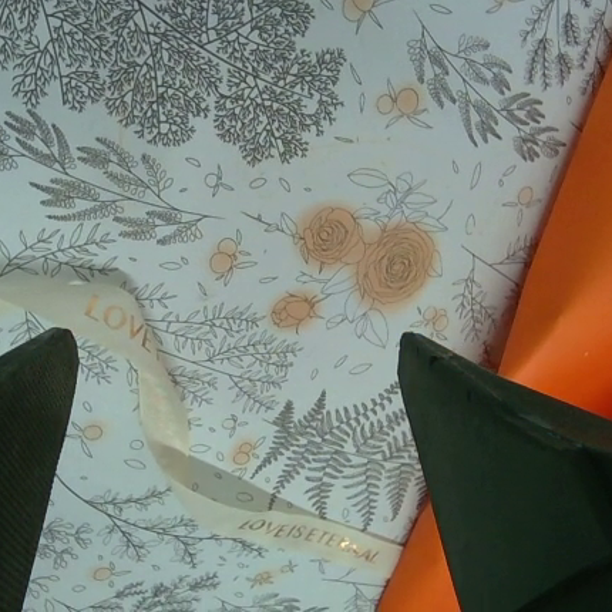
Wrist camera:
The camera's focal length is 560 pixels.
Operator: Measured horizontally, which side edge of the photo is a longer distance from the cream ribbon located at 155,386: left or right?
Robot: right
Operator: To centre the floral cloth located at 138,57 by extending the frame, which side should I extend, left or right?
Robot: left
